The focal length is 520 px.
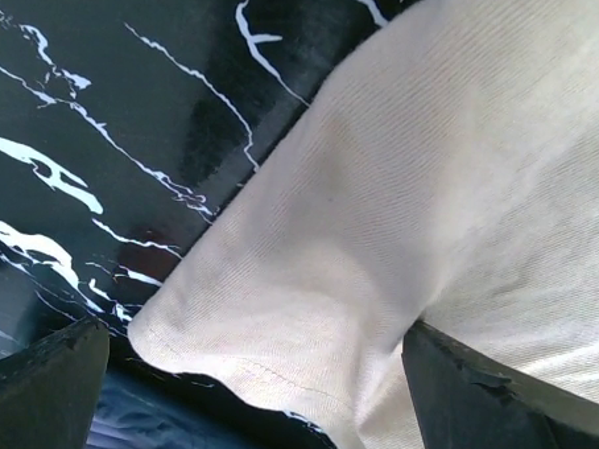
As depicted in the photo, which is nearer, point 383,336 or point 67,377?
point 67,377

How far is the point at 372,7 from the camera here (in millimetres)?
89

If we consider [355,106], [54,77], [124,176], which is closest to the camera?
[355,106]

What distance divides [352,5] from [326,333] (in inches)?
3.76

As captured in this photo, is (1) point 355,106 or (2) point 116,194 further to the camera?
(2) point 116,194

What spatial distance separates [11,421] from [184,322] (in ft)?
0.243

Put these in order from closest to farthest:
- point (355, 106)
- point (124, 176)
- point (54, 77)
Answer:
1. point (355, 106)
2. point (54, 77)
3. point (124, 176)

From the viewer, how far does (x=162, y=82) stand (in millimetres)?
113

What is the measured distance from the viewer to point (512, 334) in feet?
0.437

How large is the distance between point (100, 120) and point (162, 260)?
56 mm

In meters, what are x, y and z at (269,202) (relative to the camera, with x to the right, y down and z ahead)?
(-0.007, -0.005, 0.122)

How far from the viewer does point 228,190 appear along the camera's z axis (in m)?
0.133

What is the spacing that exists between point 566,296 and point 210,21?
0.097 meters

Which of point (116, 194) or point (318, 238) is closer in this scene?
point (318, 238)

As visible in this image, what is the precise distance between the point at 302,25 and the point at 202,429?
8.66 inches

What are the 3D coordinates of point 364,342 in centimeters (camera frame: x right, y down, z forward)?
(1.9, 3.5, 15.1)

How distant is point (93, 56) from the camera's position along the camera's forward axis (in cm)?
11.2

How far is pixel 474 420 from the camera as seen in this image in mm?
100

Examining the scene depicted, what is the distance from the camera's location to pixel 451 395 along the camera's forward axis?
0.112m

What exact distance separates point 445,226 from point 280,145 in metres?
0.040

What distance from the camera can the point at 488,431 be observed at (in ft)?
0.309

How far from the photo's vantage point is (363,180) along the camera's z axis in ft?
0.360

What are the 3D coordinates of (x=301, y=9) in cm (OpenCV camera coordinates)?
(0.0, -3.7, 9.3)
